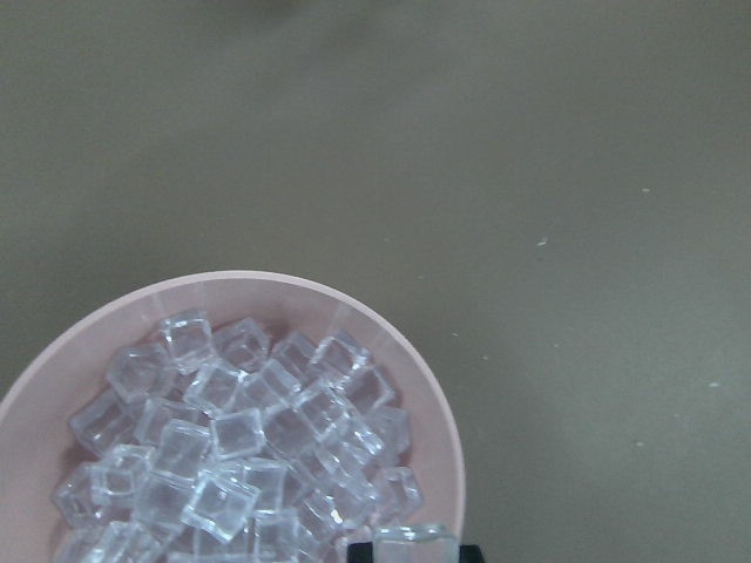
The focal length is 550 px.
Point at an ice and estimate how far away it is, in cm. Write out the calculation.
Position in the image: (428, 542)
Endpoints: (373, 543), (457, 543)
Size in pixels = 457 − 373 = 84 px
True size ≈ 2.5 cm
Depth = focal length × true size / size in pixels = 550 × 2.5 / 84 = 16.4 cm
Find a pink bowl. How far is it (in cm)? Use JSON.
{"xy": [63, 378], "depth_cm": 23.1}
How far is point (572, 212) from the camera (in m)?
0.366
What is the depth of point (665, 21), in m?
0.385
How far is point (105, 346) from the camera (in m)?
0.245
